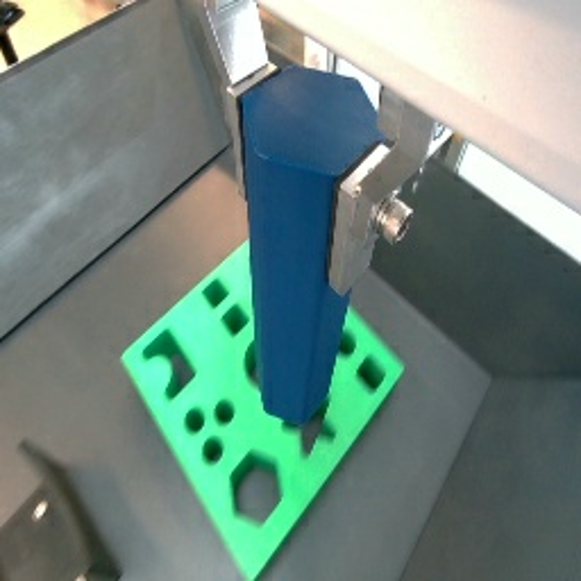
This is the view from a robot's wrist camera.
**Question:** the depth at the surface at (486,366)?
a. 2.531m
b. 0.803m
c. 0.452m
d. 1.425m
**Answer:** c.

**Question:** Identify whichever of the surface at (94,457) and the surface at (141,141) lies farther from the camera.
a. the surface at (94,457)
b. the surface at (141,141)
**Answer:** b.

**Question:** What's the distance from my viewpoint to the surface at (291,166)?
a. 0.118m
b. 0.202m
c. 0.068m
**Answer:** a.

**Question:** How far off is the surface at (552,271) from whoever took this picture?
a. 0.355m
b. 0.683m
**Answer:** a.

